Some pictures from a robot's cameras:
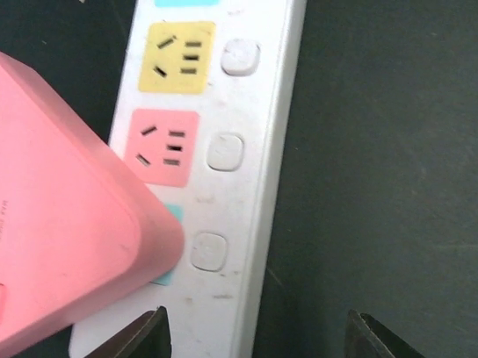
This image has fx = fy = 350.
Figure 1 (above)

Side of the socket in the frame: left.
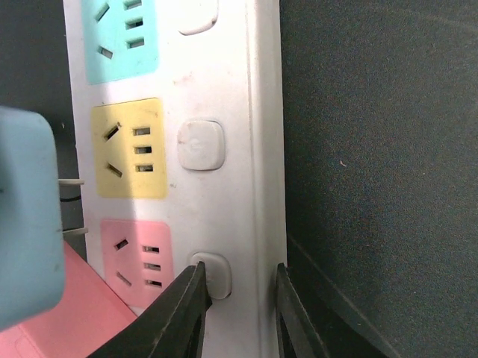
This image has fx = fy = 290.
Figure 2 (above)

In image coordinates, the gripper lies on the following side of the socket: right.
